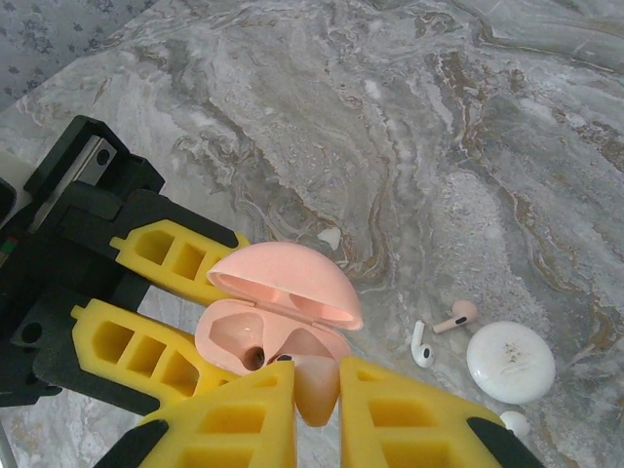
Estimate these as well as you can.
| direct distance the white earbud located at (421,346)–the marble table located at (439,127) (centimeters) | 20.7 |
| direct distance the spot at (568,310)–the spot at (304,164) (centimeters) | 24.5 |
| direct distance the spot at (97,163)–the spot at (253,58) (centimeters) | 38.4 |
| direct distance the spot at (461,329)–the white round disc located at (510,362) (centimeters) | 4.0 |
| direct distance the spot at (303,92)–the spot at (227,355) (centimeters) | 36.4 |
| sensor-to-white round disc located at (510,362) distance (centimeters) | 22.7 |
